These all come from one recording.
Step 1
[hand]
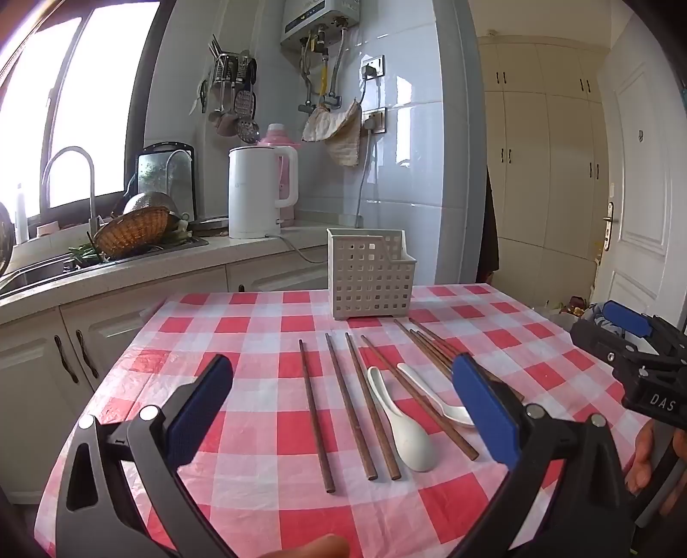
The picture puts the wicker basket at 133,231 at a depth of 0.450 m.
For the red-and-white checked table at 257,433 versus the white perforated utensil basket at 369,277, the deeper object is the white perforated utensil basket.
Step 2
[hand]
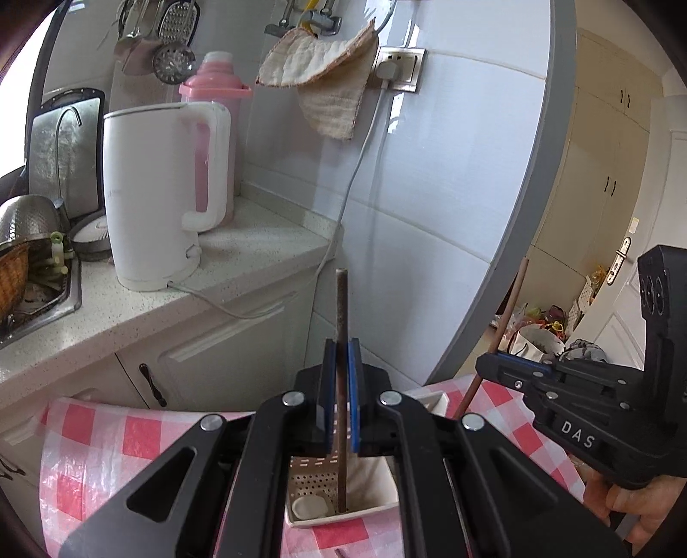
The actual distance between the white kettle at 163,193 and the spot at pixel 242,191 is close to 0.466 m.
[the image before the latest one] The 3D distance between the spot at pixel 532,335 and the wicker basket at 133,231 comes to 0.851 m.
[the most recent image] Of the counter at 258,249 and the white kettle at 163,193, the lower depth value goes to the white kettle.
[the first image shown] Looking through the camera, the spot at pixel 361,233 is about 0.489 m away.
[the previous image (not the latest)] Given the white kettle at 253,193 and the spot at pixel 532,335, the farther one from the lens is the white kettle at 253,193.
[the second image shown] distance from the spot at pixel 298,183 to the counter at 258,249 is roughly 0.199 m
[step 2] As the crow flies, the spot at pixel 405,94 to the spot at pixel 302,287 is 0.434 m.
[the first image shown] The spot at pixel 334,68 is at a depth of 0.738 m.
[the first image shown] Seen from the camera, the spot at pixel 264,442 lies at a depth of 0.209 m.
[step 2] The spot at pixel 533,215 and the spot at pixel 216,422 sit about 0.605 m from each other.
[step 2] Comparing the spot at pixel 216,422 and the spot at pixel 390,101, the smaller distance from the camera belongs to the spot at pixel 216,422.
